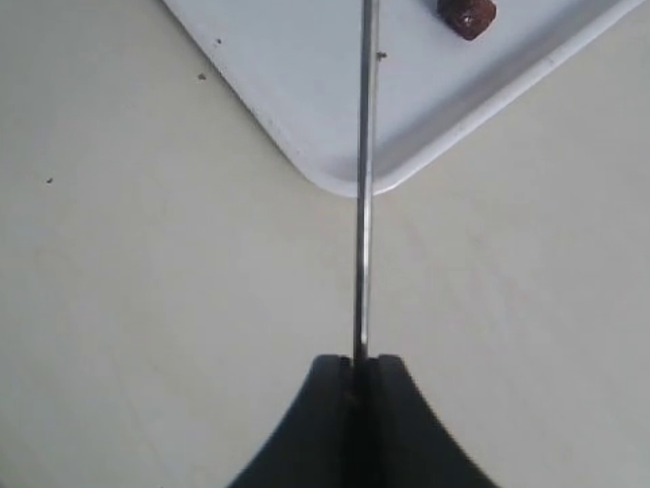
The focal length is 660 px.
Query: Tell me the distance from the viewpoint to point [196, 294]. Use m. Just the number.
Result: 0.280
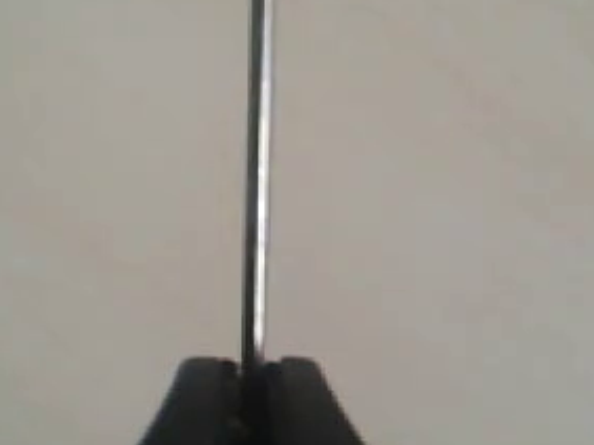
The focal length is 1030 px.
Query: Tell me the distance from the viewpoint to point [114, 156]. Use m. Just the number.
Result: 0.285
